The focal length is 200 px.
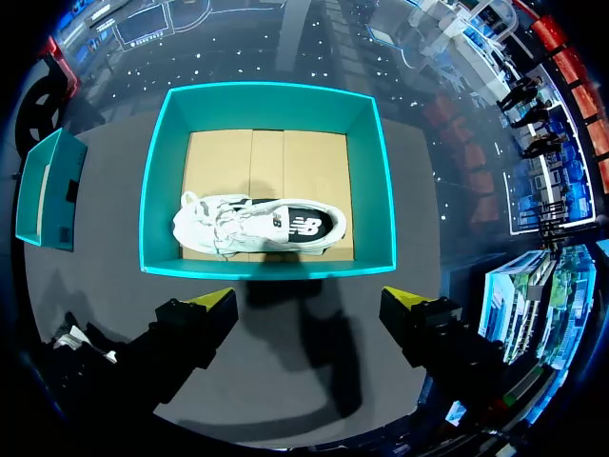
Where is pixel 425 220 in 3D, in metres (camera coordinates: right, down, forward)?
(0.310, 0.002, 0.471)

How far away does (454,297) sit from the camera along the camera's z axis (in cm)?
47.0

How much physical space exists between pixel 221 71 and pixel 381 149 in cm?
46.3

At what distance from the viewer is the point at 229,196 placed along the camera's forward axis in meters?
0.317

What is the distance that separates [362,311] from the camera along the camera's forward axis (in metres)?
0.400

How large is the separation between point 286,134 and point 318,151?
0.077 metres

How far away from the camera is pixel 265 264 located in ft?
1.098

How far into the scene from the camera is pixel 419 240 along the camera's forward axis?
0.458 metres

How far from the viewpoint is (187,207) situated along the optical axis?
0.294 meters

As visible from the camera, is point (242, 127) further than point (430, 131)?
No

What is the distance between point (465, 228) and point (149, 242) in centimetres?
79.5

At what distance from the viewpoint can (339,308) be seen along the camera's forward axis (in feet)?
1.280

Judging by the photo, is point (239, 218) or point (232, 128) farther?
point (232, 128)

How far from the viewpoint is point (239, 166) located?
37.7cm

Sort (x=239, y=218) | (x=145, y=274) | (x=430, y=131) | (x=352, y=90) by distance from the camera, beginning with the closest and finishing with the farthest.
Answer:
1. (x=239, y=218)
2. (x=145, y=274)
3. (x=352, y=90)
4. (x=430, y=131)

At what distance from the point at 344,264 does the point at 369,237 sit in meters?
0.066

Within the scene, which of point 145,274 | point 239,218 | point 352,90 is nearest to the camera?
point 239,218

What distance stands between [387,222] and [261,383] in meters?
0.425

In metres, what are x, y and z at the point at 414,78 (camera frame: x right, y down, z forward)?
(0.410, -0.547, 0.561)

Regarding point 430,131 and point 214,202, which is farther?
point 430,131

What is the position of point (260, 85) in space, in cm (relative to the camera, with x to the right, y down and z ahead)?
(-7.9, -21.8, 26.9)

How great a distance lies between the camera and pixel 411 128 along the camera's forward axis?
0.506m

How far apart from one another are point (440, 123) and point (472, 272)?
535 millimetres
